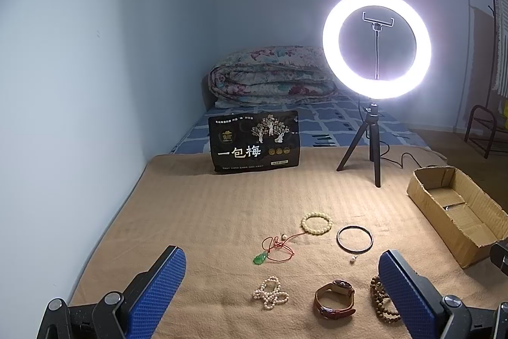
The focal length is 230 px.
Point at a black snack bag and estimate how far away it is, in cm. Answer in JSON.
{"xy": [244, 141], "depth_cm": 59.1}
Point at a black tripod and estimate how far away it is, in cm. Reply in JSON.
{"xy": [370, 122], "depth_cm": 53.3}
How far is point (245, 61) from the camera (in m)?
1.09
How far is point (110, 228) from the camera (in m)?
0.43
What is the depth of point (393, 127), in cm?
94.2
